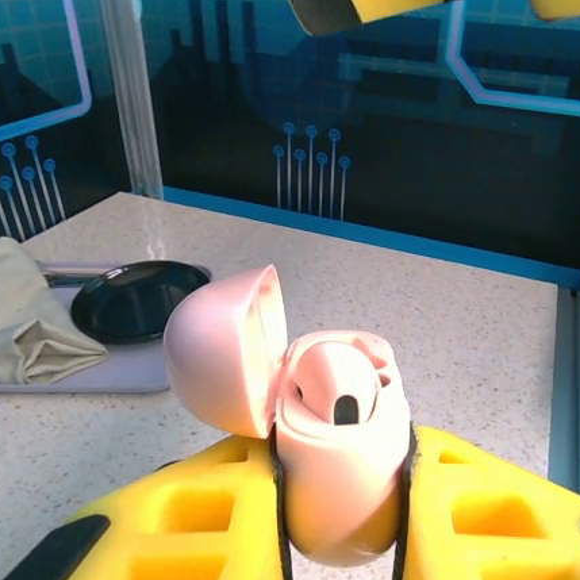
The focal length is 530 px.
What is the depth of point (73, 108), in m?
0.767
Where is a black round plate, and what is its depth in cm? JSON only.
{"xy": [125, 306], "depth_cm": 58.2}
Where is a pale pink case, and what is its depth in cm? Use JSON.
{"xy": [235, 373], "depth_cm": 7.1}
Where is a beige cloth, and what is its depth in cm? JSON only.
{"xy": [4, 330], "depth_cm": 47.5}
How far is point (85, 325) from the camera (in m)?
0.545
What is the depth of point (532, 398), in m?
0.501
